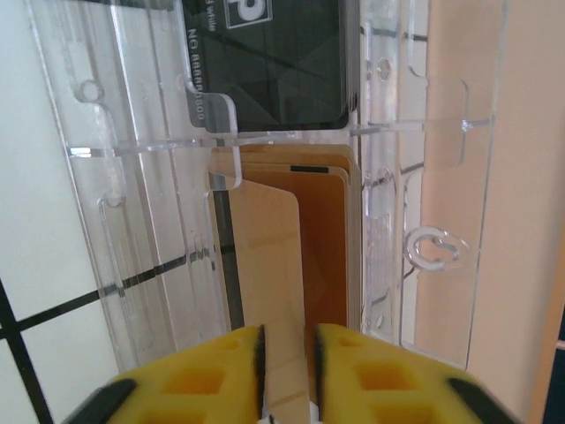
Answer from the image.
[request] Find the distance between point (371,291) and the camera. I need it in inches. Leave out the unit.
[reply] 10.9
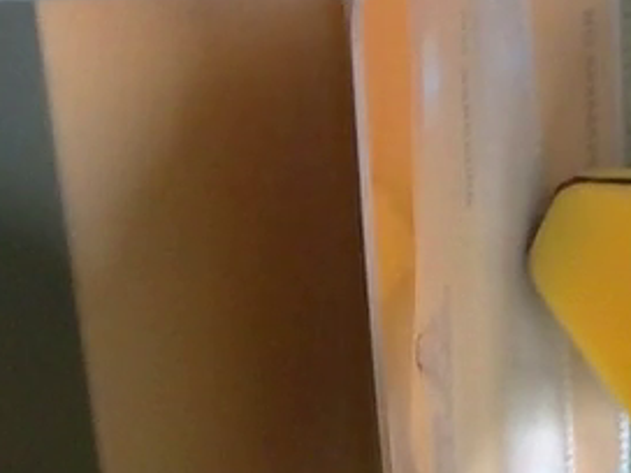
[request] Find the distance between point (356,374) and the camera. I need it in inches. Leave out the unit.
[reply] 4.4
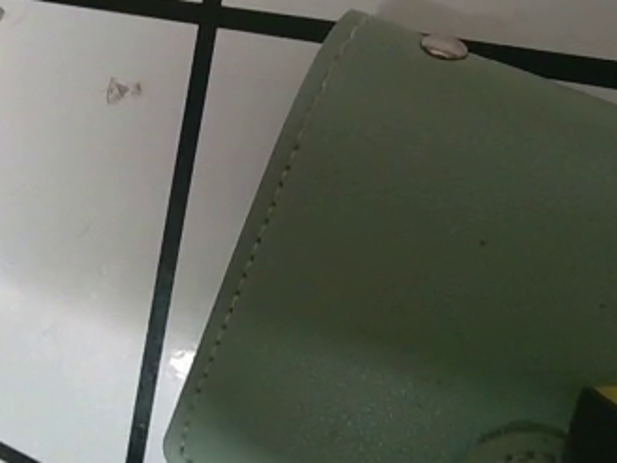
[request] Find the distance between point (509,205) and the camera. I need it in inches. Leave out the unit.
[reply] 3.8
